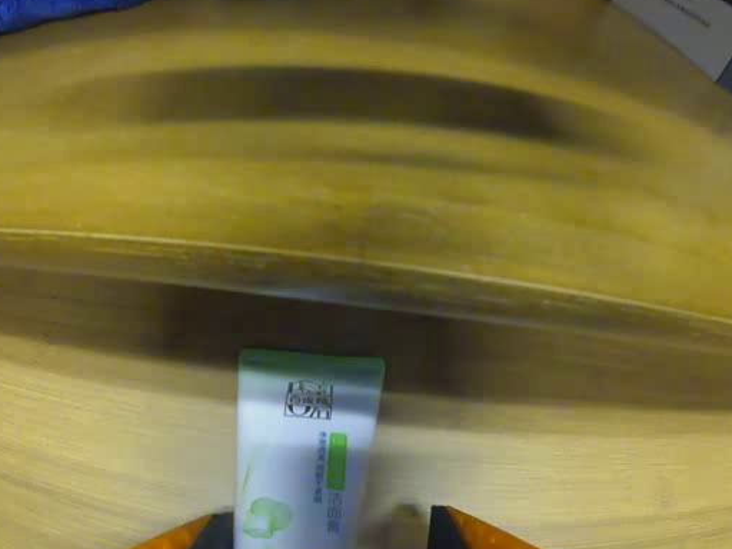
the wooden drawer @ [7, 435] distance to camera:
14.7 cm
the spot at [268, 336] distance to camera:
18.6 cm
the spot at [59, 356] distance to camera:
17.2 cm
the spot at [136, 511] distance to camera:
14.1 cm
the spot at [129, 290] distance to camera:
19.2 cm
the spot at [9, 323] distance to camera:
17.8 cm
